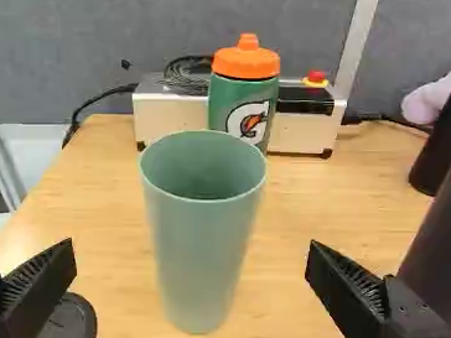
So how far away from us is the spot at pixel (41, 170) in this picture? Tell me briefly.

It's about 759 mm away.

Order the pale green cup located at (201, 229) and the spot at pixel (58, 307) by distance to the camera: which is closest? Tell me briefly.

The pale green cup located at (201, 229) is closer.

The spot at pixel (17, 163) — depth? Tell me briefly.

I'd estimate 738 mm.

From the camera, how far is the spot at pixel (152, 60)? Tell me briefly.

I'd estimate 648 mm.

